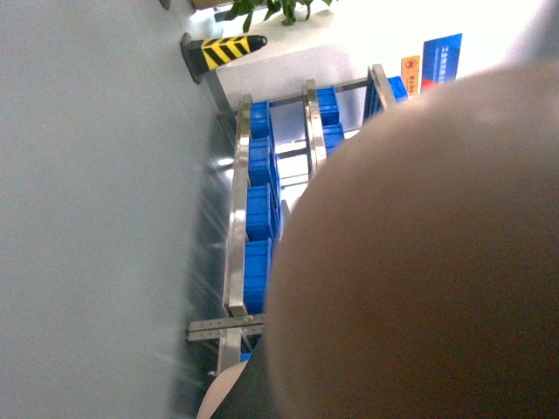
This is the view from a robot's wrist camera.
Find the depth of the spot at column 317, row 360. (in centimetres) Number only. 6.6
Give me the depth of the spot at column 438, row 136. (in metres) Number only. 0.064
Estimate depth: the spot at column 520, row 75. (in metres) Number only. 0.064
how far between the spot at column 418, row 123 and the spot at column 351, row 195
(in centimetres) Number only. 1.9
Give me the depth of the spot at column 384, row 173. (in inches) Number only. 2.6
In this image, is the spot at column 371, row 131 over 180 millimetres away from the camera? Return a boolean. False
